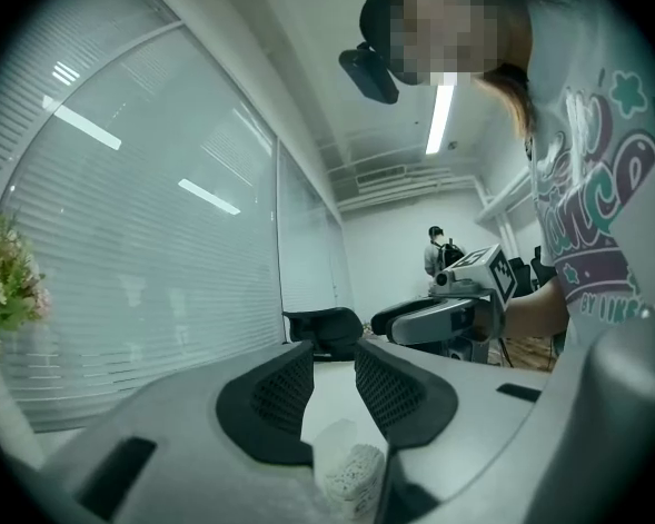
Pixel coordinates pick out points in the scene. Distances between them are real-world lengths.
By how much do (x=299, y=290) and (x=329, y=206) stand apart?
1.835 m

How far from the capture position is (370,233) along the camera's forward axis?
10.794ft

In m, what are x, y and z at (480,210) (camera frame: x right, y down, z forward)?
(3.182, -1.043, 2.661)

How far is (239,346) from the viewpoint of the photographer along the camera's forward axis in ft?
1.930

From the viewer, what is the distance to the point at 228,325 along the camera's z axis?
0.565m

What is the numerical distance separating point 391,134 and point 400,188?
38.32 inches

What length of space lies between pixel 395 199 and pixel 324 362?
10.631ft

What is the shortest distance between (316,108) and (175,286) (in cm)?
280.0

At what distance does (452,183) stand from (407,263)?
1.806 metres

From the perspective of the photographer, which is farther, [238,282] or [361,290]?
[361,290]

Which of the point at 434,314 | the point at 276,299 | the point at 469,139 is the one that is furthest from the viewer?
the point at 469,139

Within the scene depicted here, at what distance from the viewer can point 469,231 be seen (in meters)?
2.687

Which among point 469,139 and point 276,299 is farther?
point 469,139

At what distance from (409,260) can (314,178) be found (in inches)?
87.63

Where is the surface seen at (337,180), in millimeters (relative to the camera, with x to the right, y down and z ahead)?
(204, -1673, 3235)

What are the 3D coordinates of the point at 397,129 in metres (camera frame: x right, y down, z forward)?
(1.151, -2.181, 2.199)

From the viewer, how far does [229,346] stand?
1.788 ft

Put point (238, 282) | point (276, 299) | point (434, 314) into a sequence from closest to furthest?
1. point (434, 314)
2. point (238, 282)
3. point (276, 299)

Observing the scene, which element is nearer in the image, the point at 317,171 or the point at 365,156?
the point at 317,171

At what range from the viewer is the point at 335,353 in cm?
62.8

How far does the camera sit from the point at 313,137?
241.5 centimetres

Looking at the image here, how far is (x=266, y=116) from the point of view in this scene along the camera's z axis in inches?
40.97

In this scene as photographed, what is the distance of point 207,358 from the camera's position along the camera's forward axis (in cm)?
44.6
